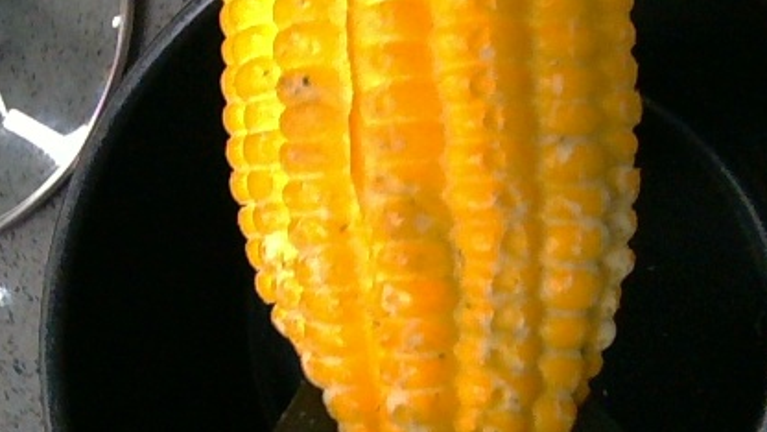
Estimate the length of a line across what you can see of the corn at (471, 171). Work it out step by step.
Real span: about 4.5 cm
Edge pixels: (231, 181), (635, 165)
Apparent span = sqrt((635 - 231)^2 + (181 - 165)^2) = 404 px
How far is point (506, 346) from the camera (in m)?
0.072
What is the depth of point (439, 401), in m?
0.072
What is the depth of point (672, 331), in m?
0.193
